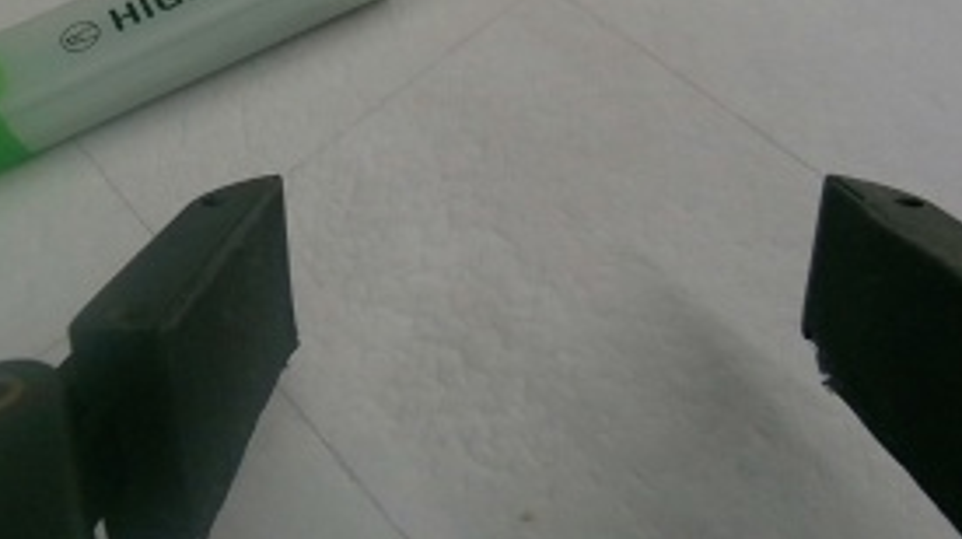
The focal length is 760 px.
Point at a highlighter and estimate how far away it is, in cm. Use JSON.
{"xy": [71, 57], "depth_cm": 13.5}
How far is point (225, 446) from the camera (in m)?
0.08
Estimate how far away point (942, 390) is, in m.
0.07
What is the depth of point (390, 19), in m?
0.16
